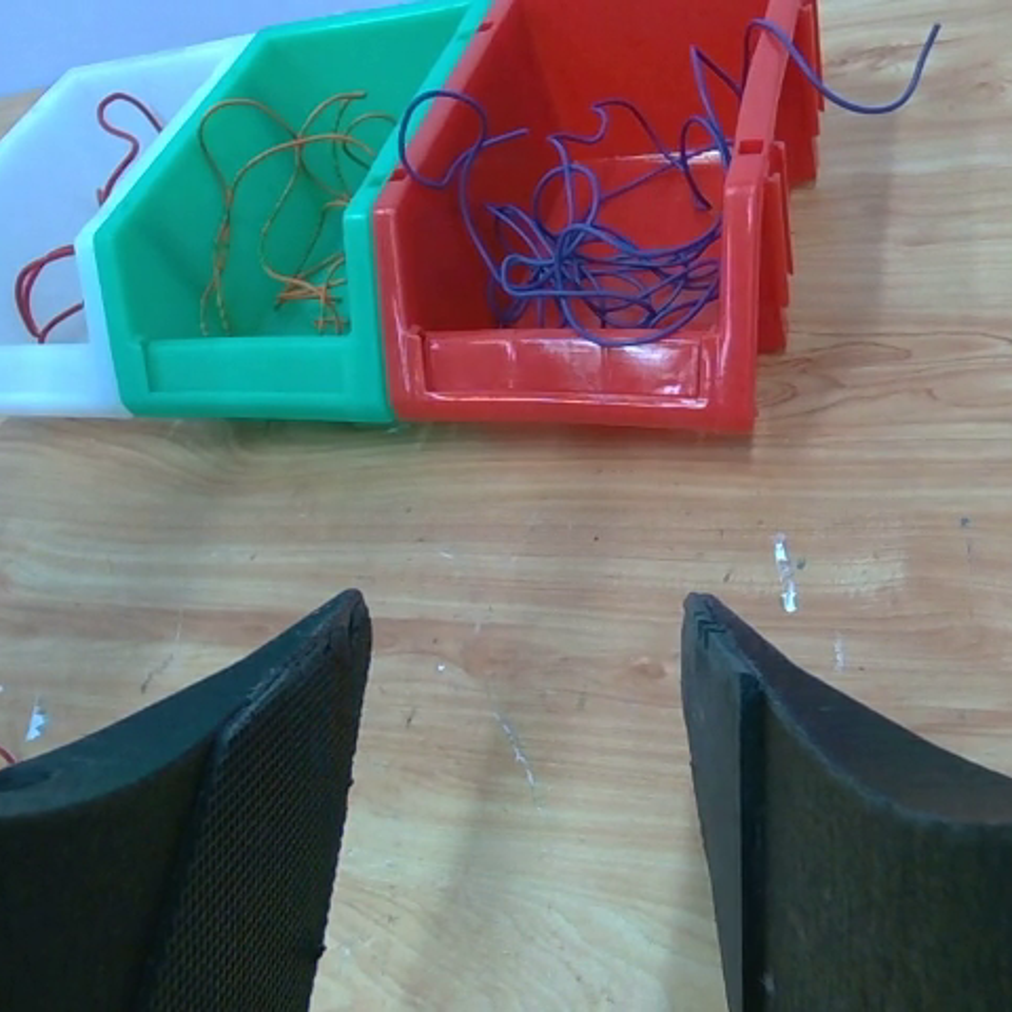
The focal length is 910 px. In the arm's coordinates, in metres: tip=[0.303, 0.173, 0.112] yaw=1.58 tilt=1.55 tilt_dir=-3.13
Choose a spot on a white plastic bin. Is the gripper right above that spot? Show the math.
White plastic bin: pixel (15, 211)
Where the gripper would land: (660, 830)
Offset right in the picture ≈ -0.268 m
Offset up in the picture ≈ 0.285 m
Picture right, in the arm's axes = (cos(yaw), sin(yaw)) = (cos(1.58), sin(1.58)) = (-0.009, 1.000)
Picture up, in the arm's axes = (-sin(yaw), cos(yaw)) = (-1.000, -0.009)
Move = offset right × picture right + offset up × picture up = -0.268 × (-0.009, 1.000) + 0.285 × (-1.000, -0.009) = (-0.283, -0.271) m
New position = tip + move = (0.303, 0.173) + (-0.283, -0.271) = (0.020, -0.098) m
Distance to move = √((-0.283)² + (-0.271)²) = 0.392 m
Lined up (within 0.02 m)? 0.392 ≥ 0.02, so no
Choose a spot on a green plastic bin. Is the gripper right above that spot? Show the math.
Green plastic bin: pixel (289, 370)
Where the gripper would land: (660, 830)
Offset right in the picture ≈ -0.110 m
Offset up in the picture ≈ 0.154 m
Picture right, in the arm's axes = (cos(yaw), sin(yaw)) = (cos(1.58), sin(1.58)) = (-0.009, 1.000)
Picture up, in the arm's axes = (-sin(yaw), cos(yaw)) = (-1.000, -0.009)
Move = offset right × picture right + offset up × picture up = -0.110 × (-0.009, 1.000) + 0.154 × (-1.000, -0.009) = (-0.153, -0.111) m
New position = tip + move = (0.303, 0.173) + (-0.153, -0.111) = (0.150, 0.062) m
Distance to move = √((-0.153)² + (-0.111)²) = 0.189 m
Lined up (within 0.02 m)? 0.189 ≥ 0.02, so no
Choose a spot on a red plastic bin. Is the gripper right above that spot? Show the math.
Red plastic bin: pixel (561, 53)
Where the gripper would land: (660, 830)
Offset right in the picture ≈ -0.006 m
Offset up in the picture ≈ 0.284 m
Picture right, in the arm's axes = (cos(yaw), sin(yaw)) = (cos(1.58), sin(1.58)) = (-0.009, 1.000)
Picture up, in the arm's axes = (-sin(yaw), cos(yaw)) = (-1.000, -0.009)
Move = offset right × picture right + offset up × picture up = -0.006 × (-0.009, 1.000) + 0.284 × (-1.000, -0.009) = (-0.284, -0.009) m
New position = tip + move = (0.303, 0.173) + (-0.284, -0.009) = (0.019, 0.164) m
Distance to move = √((-0.284)² + (-0.009)²) = 0.284 m
Lined up (within 0.02 m)? 0.284 ≥ 0.02, so no
